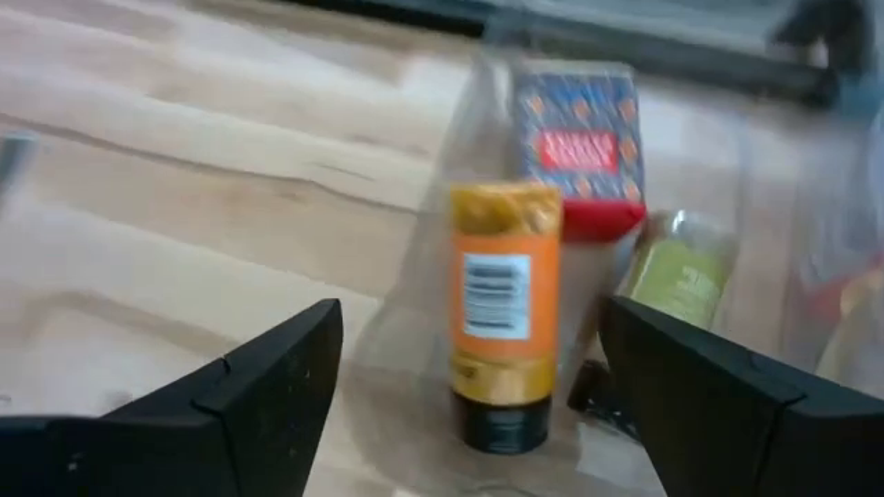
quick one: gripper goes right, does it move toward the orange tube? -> yes
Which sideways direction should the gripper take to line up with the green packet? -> right
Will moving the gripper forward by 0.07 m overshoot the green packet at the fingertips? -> no
